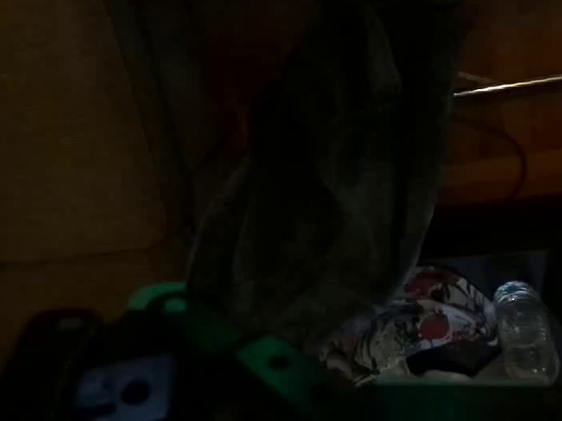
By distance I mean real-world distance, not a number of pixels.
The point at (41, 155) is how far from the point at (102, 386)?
88.1 centimetres.
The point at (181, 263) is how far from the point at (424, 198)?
54.1 centimetres.
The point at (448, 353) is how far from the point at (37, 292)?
72.3 centimetres.
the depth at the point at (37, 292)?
106.7 centimetres.
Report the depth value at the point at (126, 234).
94.8 centimetres.
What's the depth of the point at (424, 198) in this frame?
56.9 centimetres.
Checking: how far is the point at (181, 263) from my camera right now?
100.0 centimetres.
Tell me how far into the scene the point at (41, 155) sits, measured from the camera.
91.0 centimetres.
